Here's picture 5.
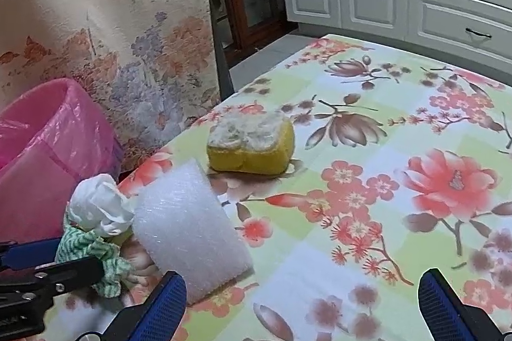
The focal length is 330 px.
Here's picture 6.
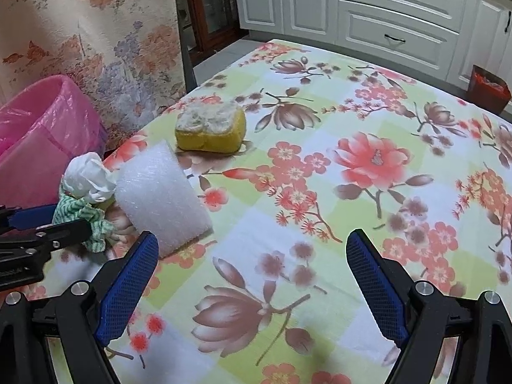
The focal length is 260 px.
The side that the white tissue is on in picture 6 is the left.
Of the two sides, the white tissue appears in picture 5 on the left.
